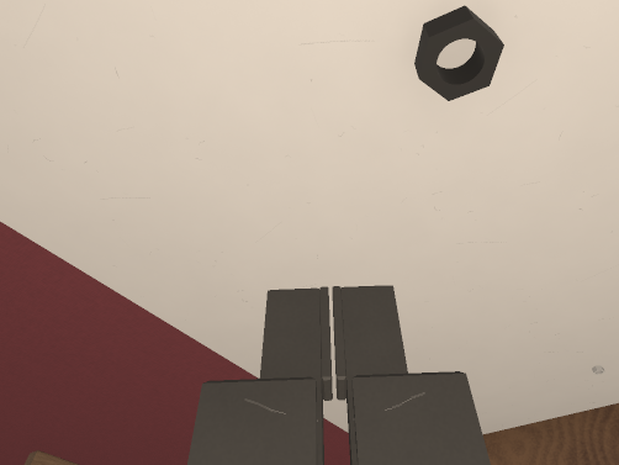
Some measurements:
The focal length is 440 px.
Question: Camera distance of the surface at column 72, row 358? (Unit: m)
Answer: Looks like 1.905 m.

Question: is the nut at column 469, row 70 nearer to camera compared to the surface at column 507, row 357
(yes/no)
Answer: Yes

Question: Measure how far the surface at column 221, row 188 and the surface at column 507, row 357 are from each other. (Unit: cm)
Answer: Estimated: 34.0 cm.

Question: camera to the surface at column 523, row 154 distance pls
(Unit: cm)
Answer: About 28.3 cm from the camera.

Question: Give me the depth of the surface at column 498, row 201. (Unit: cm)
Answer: Its depth is about 31.1 cm.

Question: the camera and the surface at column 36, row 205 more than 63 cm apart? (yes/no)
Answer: No

